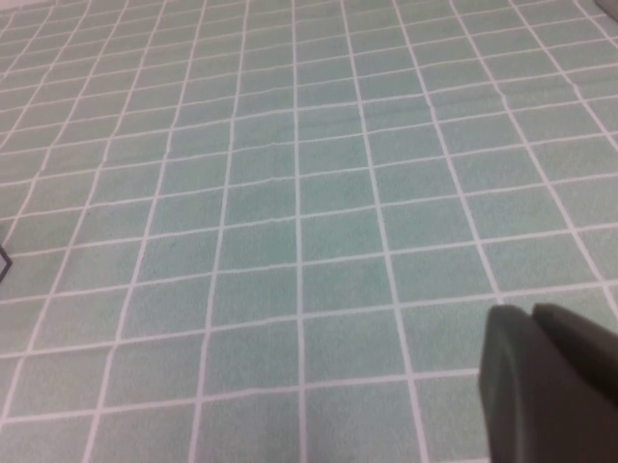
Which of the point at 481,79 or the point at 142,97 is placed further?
the point at 142,97

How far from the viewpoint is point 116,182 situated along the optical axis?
0.419 meters

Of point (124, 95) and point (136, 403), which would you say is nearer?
point (136, 403)

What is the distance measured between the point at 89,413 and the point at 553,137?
0.312 meters

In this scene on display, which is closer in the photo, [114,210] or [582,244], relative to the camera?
[582,244]

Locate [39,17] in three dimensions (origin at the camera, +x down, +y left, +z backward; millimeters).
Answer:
(-274, 324, -714)

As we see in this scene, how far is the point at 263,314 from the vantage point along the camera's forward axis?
0.304 m

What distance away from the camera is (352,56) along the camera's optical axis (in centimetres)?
50.2

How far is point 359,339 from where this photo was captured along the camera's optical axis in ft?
0.927

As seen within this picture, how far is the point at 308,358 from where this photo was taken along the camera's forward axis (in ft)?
0.915

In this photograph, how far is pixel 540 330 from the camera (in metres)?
0.103

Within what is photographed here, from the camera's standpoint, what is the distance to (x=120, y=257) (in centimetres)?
35.8

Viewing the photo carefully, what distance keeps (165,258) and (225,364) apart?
0.094m

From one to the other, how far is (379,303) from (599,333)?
19.6 centimetres

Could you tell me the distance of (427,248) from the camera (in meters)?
0.320

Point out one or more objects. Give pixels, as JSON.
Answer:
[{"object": "case", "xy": [3, 263]}]

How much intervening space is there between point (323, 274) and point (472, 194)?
0.103 meters

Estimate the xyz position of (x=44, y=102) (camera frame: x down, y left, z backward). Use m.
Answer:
(-0.128, 0.237, -0.536)
